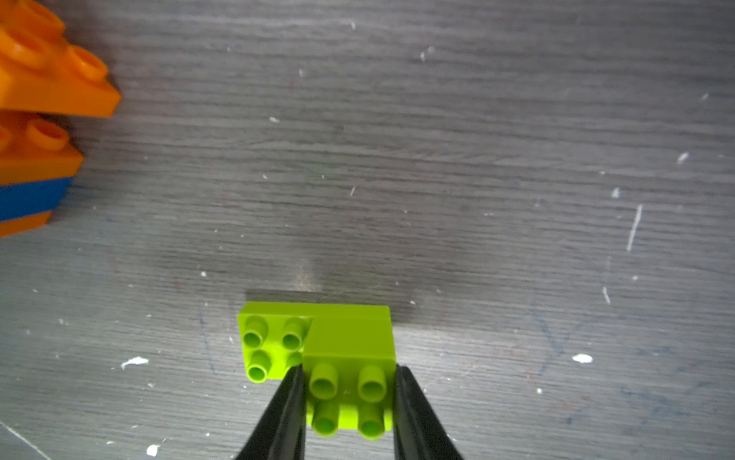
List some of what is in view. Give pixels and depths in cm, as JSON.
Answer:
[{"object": "taller lime green brick", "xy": [350, 347], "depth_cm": 8.7}]

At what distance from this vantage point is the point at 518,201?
0.299 ft

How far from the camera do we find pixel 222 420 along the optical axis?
5.39 inches

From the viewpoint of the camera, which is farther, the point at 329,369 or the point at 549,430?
the point at 549,430

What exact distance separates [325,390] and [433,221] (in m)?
0.066

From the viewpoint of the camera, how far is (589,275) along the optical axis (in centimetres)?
9.7

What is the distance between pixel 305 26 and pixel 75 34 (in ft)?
0.257

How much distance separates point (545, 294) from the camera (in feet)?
0.332

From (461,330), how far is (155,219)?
13.4 centimetres

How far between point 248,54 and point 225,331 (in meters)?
0.106

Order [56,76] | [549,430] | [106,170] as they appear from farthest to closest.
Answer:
[549,430]
[106,170]
[56,76]

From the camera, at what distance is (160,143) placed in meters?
0.095

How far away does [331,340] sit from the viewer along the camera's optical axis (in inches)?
3.53

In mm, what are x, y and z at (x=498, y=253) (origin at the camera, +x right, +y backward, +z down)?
(53, -98, 8)

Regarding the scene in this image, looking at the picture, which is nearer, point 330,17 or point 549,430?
point 330,17

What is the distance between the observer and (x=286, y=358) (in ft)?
0.341

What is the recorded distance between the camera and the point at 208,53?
3.34 inches

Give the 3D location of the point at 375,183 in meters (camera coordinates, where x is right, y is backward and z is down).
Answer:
(0.006, -0.093, -0.016)
